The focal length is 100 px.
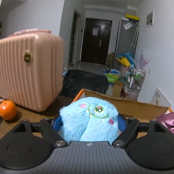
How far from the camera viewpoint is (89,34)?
401.0cm

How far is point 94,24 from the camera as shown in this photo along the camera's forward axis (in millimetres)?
3756

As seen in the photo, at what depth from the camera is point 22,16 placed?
201.2cm

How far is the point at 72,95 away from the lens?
1.02 meters

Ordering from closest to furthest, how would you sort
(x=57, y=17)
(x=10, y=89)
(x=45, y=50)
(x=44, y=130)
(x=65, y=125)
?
1. (x=44, y=130)
2. (x=65, y=125)
3. (x=45, y=50)
4. (x=10, y=89)
5. (x=57, y=17)

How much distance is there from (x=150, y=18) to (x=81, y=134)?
2182mm

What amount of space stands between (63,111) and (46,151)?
0.08 m

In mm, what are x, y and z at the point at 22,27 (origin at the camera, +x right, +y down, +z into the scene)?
(-1945, -1811, 2159)

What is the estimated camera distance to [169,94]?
806 millimetres

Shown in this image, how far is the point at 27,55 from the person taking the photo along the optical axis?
0.20 m

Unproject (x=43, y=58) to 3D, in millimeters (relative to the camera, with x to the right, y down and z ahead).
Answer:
(-104, -67, 214)

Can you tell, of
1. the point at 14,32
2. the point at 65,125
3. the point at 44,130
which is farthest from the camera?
the point at 14,32

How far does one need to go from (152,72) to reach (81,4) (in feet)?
11.70

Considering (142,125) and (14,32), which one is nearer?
(142,125)

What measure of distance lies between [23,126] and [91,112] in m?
0.08

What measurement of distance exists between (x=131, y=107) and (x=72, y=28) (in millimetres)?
3568

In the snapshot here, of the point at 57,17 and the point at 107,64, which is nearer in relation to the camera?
the point at 57,17

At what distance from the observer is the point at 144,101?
1439 millimetres

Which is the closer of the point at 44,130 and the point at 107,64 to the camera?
the point at 44,130

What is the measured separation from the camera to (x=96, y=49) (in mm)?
4244

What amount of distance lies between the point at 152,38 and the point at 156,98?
1085 mm

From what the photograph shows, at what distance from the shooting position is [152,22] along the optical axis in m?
1.23

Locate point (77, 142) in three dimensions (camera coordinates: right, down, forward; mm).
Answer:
(-7, 38, 61)
